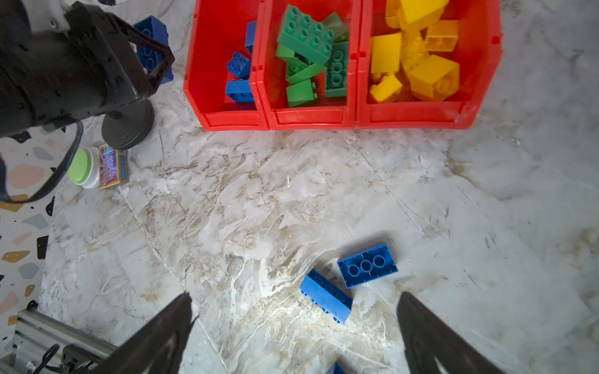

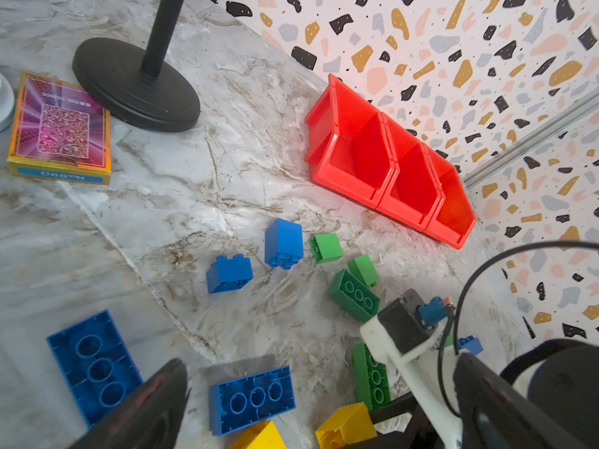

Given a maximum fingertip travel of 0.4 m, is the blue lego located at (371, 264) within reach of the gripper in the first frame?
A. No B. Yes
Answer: B
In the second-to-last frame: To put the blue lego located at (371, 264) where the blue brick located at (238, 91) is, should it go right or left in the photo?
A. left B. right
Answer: A
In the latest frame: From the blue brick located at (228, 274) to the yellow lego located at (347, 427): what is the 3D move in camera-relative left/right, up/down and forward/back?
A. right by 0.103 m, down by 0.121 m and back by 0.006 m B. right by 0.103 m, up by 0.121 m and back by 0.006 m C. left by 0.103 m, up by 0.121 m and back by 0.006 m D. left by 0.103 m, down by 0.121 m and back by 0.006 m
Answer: A
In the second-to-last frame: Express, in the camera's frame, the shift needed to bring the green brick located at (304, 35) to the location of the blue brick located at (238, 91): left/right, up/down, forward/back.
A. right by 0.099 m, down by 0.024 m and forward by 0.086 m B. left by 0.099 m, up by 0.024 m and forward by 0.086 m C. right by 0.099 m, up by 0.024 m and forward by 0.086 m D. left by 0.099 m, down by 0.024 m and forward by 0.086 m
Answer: D
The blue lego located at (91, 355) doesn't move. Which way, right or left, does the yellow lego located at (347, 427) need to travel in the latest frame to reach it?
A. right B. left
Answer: B
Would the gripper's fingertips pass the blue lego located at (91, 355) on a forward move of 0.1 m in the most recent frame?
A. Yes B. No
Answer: A
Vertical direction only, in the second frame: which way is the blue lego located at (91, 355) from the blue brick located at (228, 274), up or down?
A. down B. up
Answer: A
